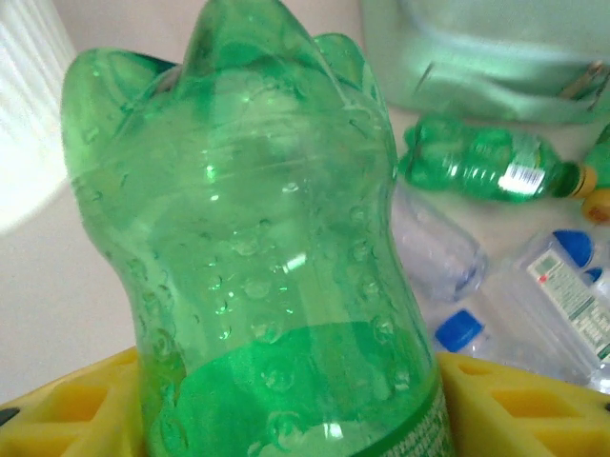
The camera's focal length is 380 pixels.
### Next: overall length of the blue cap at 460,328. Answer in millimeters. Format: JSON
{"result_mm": 30}

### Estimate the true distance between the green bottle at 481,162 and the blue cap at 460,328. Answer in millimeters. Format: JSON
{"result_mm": 122}

